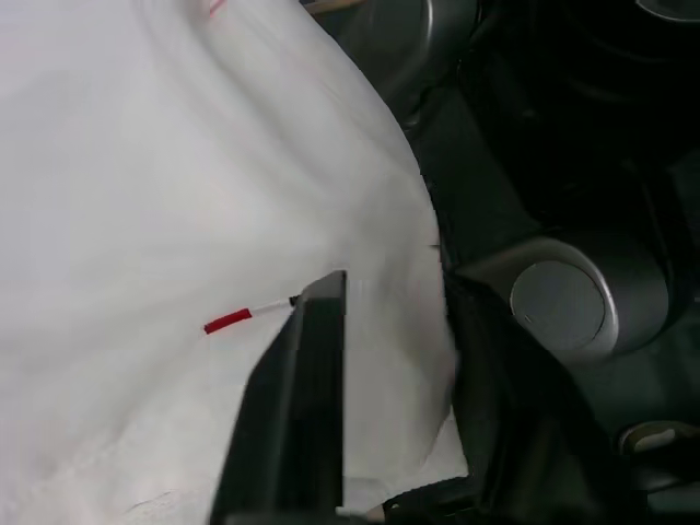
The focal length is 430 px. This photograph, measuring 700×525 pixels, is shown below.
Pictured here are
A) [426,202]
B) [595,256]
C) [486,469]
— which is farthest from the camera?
[595,256]

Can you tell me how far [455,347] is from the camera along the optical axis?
83 mm

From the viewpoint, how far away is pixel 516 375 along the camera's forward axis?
67 millimetres

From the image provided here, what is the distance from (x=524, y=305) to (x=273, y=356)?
261 mm

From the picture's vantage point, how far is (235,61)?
0.433 feet

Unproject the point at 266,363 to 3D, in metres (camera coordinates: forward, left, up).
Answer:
(0.073, 0.014, -0.017)

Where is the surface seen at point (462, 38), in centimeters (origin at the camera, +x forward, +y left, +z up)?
(34.7, -9.4, 18.4)

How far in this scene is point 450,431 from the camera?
85 mm

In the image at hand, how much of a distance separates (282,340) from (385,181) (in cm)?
5.4

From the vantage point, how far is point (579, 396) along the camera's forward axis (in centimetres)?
6.8

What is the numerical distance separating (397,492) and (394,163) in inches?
3.10

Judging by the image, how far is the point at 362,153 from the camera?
11.5cm

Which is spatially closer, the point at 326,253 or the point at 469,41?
the point at 326,253

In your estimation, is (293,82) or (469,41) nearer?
(293,82)

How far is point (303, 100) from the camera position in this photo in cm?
12.4

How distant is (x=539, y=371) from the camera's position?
0.069m

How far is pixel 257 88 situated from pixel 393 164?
0.164ft

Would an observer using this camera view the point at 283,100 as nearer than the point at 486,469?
No

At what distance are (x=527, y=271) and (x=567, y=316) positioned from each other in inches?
1.52

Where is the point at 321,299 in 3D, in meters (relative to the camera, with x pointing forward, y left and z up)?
(0.082, 0.005, -0.007)

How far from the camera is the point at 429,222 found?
10.3 cm

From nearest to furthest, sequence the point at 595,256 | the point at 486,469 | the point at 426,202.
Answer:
1. the point at 486,469
2. the point at 426,202
3. the point at 595,256
